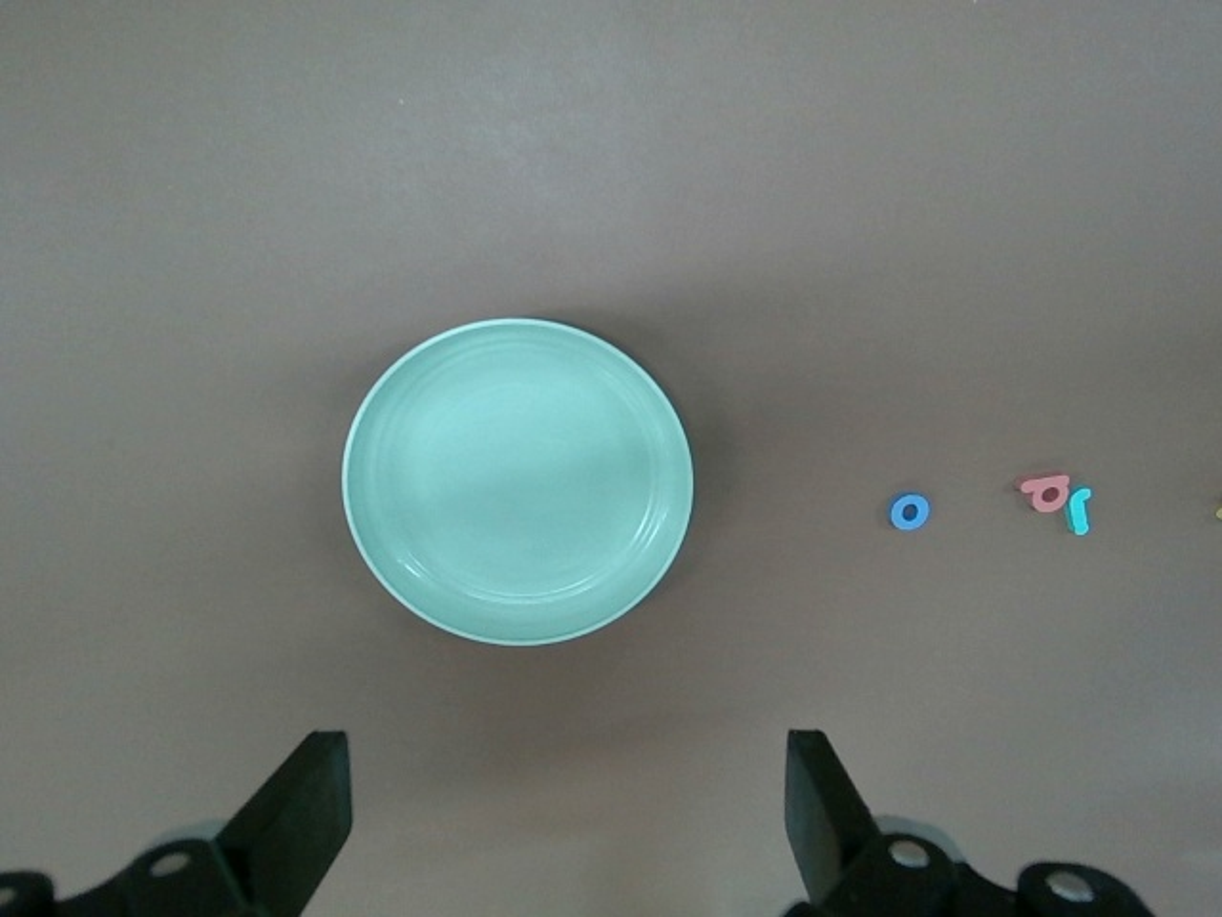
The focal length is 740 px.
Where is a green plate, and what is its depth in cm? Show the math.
Pixel: (520, 457)
Edges: (342, 482), (692, 482)
Size in the image = 692 - 342 = 350 px
Real size ≈ 19.7 cm
Depth = focal length · real size / size in the image = 740 · 19.7 / 350 = 41.7 cm
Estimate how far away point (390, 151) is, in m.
0.381
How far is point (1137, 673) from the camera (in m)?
0.528
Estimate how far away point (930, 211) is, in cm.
41.3
